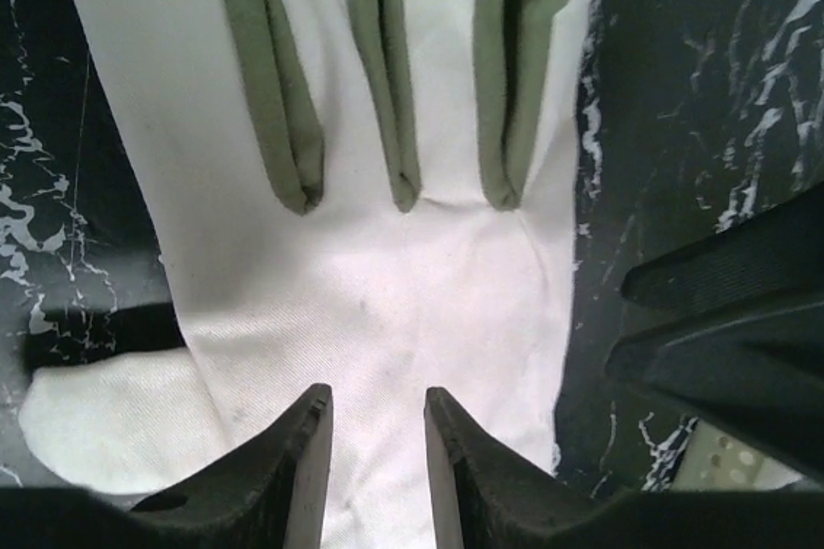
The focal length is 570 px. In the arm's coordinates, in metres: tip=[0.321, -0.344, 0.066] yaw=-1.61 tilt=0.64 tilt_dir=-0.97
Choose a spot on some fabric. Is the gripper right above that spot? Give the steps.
Fabric: pixel (377, 302)
Spot straight below the gripper: (318, 335)
Offset right in the picture ≈ 0.022 m
Offset up in the picture ≈ 0.005 m
Picture right, in the arm's axes = (cos(yaw), sin(yaw)) = (cos(-1.61), sin(-1.61)) = (-0.039, -0.999)
Picture up, in the arm's axes = (-sin(yaw), cos(yaw)) = (0.999, -0.039)
Move = offset right × picture right + offset up × picture up = 0.022 × (-0.039, -0.999) + 0.005 × (0.999, -0.039) = (0.004, -0.022) m
New position = tip + move = (0.321, -0.344) + (0.004, -0.022) = (0.325, -0.366) m
Length of the move = √(0.004² + (-0.022)²) = 0.022 m
Lined up (within 0.02 m)? 0.022 ≥ 0.02, so no
